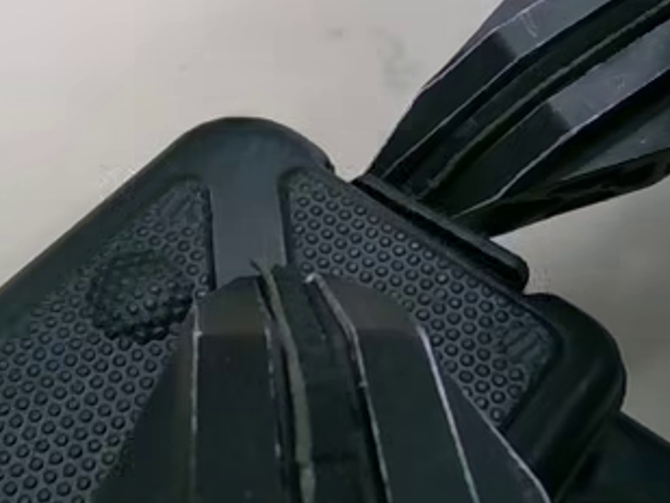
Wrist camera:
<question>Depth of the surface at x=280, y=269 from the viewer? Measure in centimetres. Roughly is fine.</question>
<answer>9 cm from the camera.</answer>
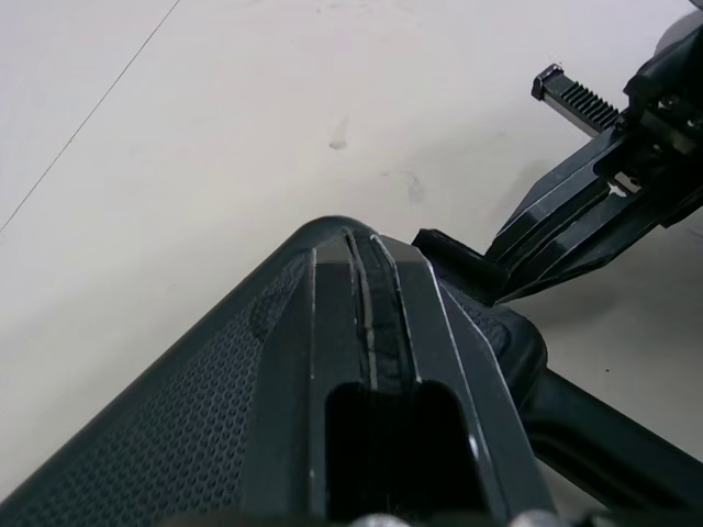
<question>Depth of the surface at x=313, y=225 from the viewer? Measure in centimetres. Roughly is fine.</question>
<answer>13 cm from the camera.</answer>
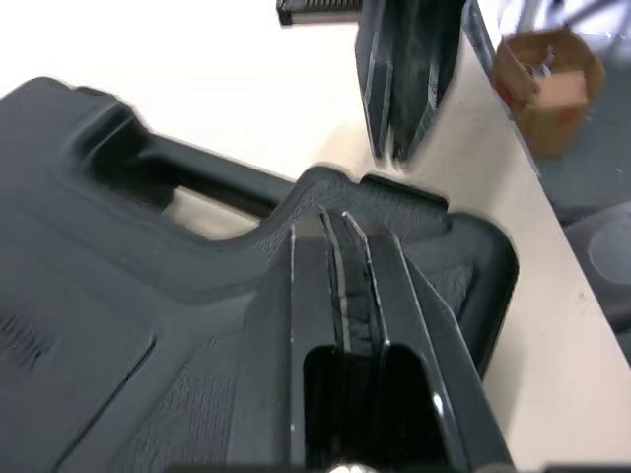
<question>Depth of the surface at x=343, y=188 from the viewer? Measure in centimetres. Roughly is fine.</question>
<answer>13 cm from the camera.</answer>
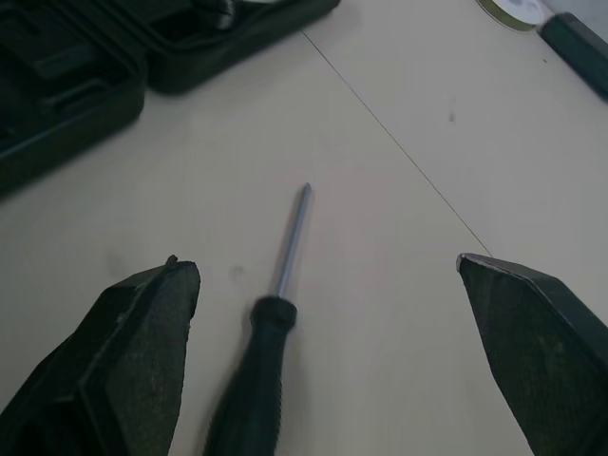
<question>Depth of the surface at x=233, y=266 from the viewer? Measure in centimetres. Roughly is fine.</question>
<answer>17 cm from the camera.</answer>
